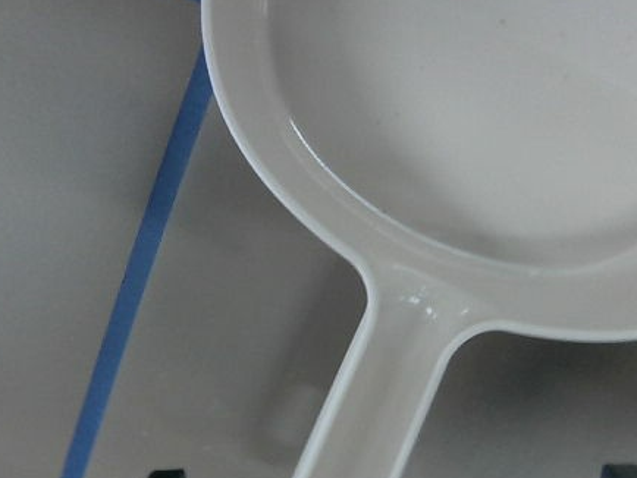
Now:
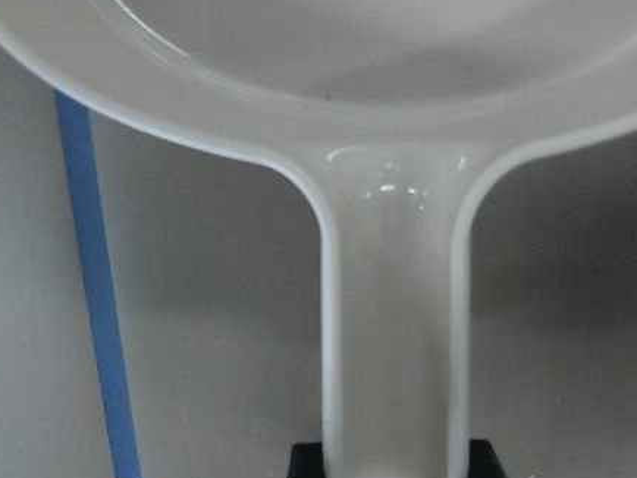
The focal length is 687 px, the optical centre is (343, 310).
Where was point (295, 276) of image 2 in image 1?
[293, 311]
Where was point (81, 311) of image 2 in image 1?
[120, 269]
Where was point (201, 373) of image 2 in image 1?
[191, 352]
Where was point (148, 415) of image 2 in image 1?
[134, 367]
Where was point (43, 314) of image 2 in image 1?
[89, 259]
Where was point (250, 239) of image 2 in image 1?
[272, 272]
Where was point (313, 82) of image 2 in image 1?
[367, 188]
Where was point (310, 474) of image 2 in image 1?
on the gripper
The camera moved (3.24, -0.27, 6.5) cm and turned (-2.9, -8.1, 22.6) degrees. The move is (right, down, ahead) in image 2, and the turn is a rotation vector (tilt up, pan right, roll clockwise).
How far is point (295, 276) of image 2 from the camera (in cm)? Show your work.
Match in image 1: (293, 311)
Lens distortion: small
Corrected for the turn = (293, 311) rotated by (2.9, 8.1, -22.6) degrees = (385, 277)
Disparity in x = 385 - 295 = 90 px
Pixels from centre = 385 - 343 = 42 px
Depth = (focal length × move right - pixels from centre × move ahead) / disparity = (687 × 3.24 - 42 × 6.5) / 90 = (2225.88 - 273) / 90 = 1952.88 / 90 = 21.7 cm
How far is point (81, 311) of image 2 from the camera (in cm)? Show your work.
Match in image 1: (120, 269)
Lens distortion: small
Corrected for the turn = (120, 269) rotated by (2.9, 8.1, -22.6) degrees = (215, 304)
Disparity in x = 215 - 81 = 134 px
Pixels from centre = 215 - 343 = -128 px
Depth = (focal length × move right - pixels from centre × move ahead) / disparity = (687 × 3.24 - (-128) × 6.5) / 134 = (2225.88 - (-832)) / 134 = 3057.88 / 134 = 22.8 cm
